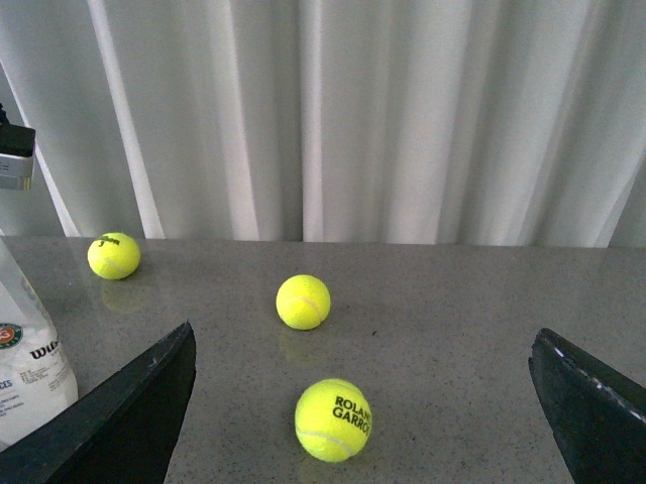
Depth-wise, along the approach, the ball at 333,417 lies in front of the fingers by 14cm.
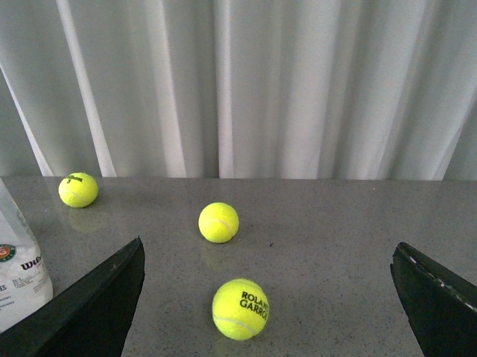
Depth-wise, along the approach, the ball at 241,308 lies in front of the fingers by 14cm.
